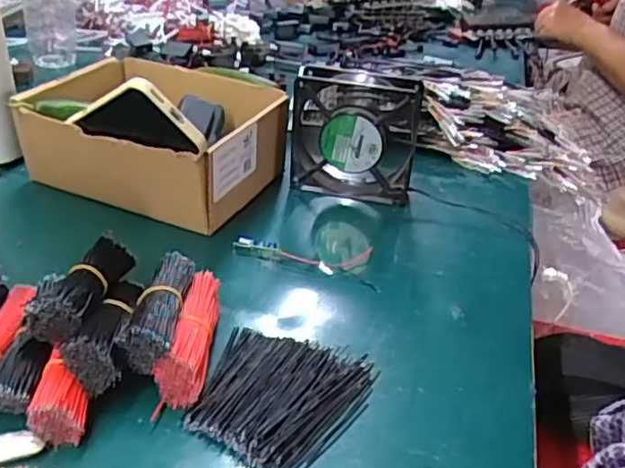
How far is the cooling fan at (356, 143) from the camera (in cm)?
62.8
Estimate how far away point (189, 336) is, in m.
0.418
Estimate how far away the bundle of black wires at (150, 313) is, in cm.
43.0
